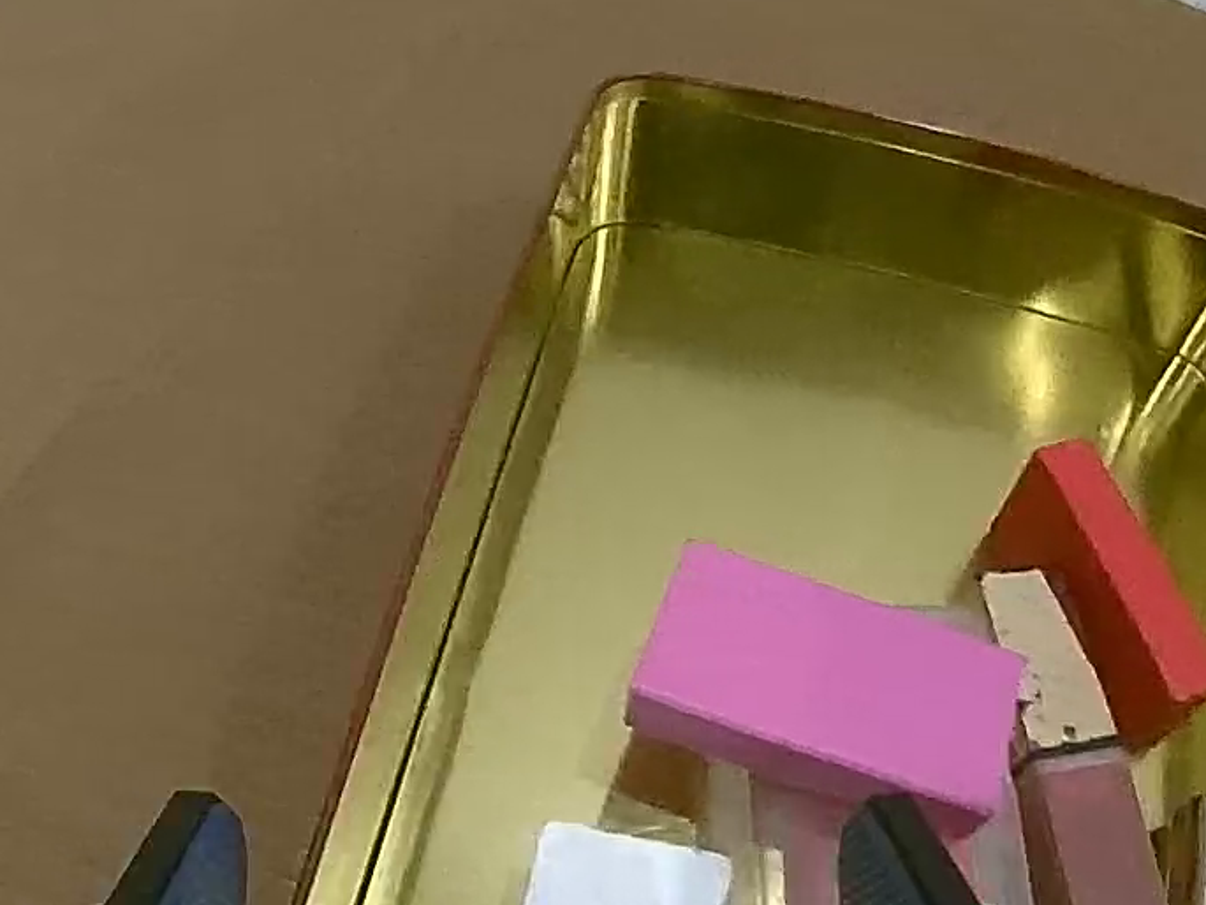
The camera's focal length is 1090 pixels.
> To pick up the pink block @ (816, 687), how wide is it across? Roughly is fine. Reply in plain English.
My estimate is 30 mm.
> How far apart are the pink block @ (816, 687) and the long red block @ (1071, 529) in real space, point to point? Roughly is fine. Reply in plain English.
My estimate is 68 mm.
